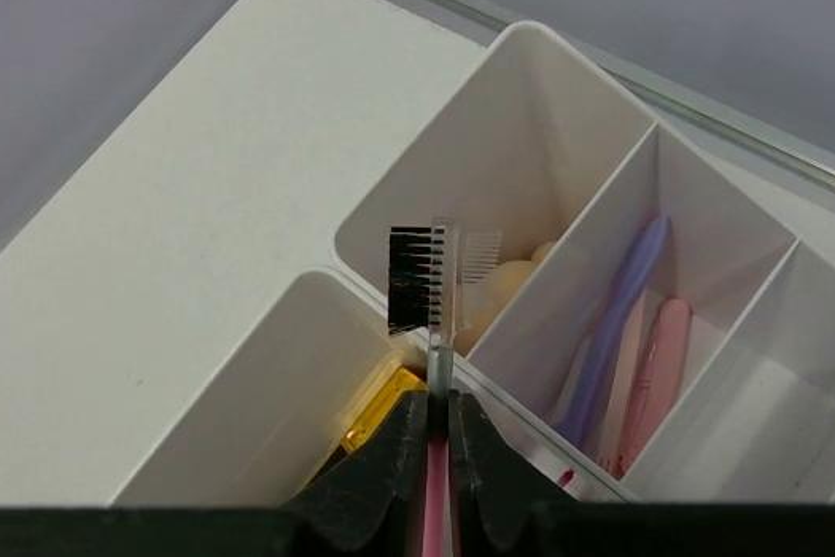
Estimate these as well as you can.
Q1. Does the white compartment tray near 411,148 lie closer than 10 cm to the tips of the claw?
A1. yes

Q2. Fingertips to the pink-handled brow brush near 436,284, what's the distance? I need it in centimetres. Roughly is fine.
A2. 3 cm

